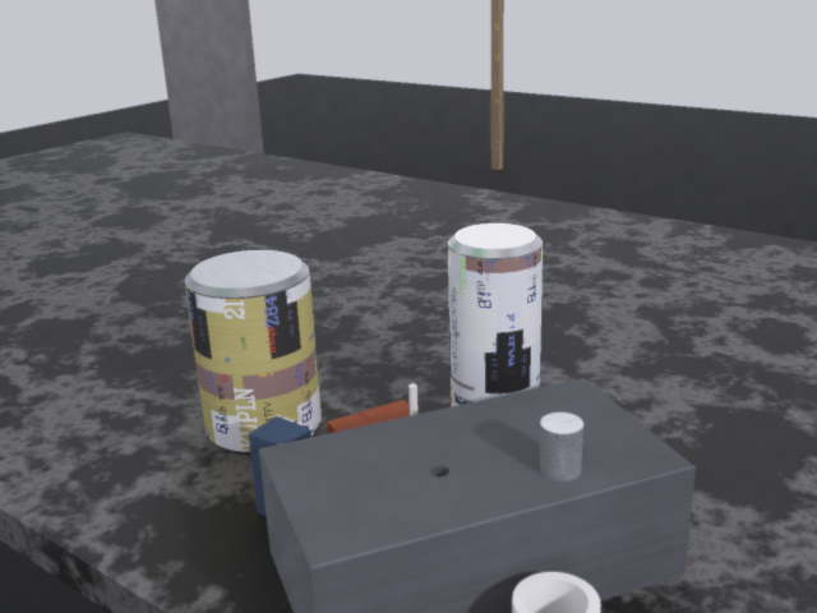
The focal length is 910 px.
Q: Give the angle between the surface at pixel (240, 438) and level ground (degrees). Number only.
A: 90
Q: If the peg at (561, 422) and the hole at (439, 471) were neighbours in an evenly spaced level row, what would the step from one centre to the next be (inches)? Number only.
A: 2
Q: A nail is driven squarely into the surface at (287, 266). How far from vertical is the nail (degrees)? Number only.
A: 0
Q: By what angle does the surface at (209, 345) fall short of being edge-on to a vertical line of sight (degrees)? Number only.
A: 0
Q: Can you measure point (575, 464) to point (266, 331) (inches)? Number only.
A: 8
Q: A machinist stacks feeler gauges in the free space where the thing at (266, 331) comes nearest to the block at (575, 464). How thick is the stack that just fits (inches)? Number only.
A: 4
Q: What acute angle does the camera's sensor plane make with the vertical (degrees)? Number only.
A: 23
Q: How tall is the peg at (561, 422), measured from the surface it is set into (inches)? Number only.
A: 1
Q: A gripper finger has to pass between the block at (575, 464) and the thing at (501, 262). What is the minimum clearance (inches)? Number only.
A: 1
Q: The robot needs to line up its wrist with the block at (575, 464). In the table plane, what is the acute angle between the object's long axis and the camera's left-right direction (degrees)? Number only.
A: 21
